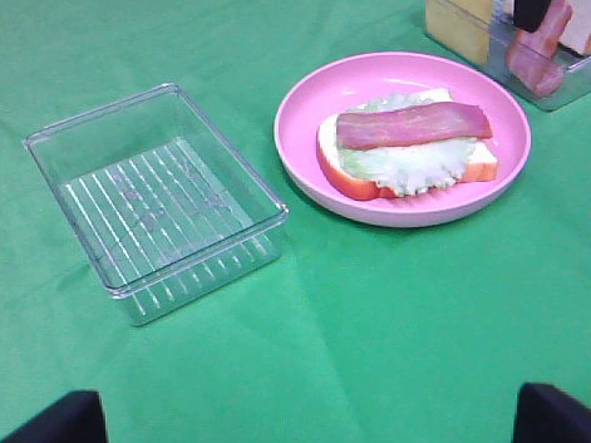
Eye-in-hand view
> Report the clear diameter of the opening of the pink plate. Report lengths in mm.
200
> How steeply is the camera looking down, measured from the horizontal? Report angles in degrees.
46
